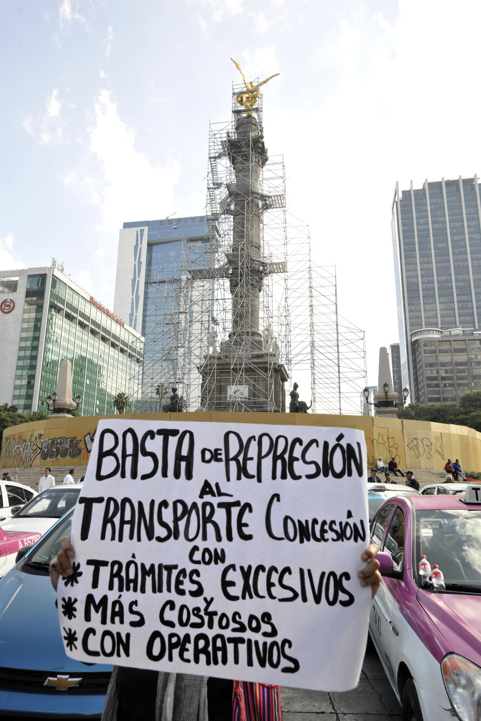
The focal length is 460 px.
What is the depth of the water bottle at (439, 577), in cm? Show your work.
Endpoints: (435, 564), (439, 590)
Physical span: about 16.9 cm
Span in the image = sqrt((439 - 435)^2 + (590 - 564)^2) = 26 px
Depth = focal length * physical span / span in the image = 460 * 16.9 / 26 = 299.0 cm
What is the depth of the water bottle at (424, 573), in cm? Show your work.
Endpoints: (423, 555), (426, 587)
Physical span: about 21.1 cm
Span in the image = sqrt((426 - 423)^2 + (587 - 555)^2) = 32 px
Depth = focal length * physical span / span in the image = 460 * 21.1 / 32 = 303.3 cm
